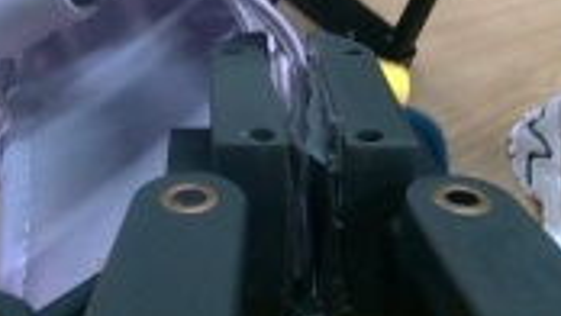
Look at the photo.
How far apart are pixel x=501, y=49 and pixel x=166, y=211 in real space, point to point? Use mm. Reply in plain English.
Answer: About 491mm apart.
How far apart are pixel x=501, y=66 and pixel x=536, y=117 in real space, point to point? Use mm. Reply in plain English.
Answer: About 96mm apart.
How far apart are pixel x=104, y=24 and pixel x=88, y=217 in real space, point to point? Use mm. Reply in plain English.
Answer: About 39mm apart.
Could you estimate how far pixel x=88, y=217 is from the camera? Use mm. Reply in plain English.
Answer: About 122mm from the camera.
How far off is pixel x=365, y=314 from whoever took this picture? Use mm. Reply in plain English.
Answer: Depth: 90mm.
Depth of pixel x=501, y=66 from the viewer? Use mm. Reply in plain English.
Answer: About 509mm.
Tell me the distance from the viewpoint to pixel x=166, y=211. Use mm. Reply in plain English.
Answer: Approximately 75mm.
